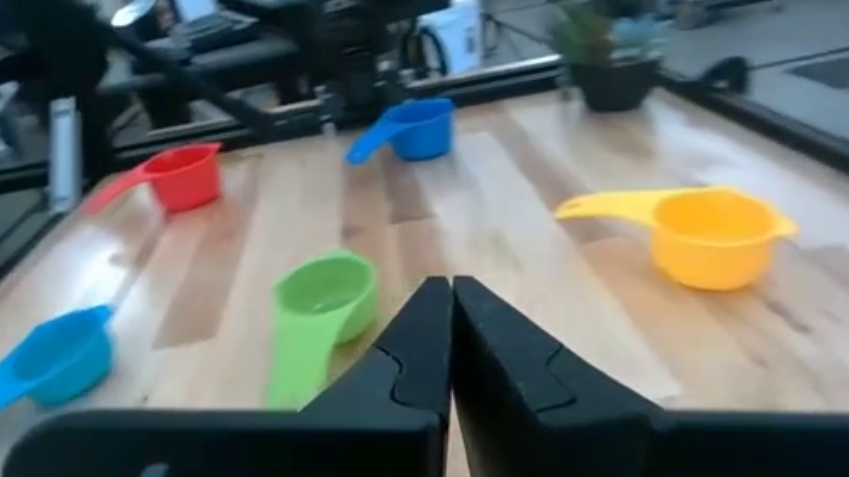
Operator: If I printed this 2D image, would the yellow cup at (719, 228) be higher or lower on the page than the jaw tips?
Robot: Higher
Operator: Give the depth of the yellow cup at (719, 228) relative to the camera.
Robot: 0.361 metres
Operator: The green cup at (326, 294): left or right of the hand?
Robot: Left
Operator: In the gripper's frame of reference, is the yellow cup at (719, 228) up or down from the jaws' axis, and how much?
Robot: 0.083 metres down
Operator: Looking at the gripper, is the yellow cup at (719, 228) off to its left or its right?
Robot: Right
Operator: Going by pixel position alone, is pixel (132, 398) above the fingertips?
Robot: No
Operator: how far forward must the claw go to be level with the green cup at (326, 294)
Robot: 0.244 metres
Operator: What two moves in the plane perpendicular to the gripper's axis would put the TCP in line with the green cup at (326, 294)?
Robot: 0.062 metres left; 0.135 metres down
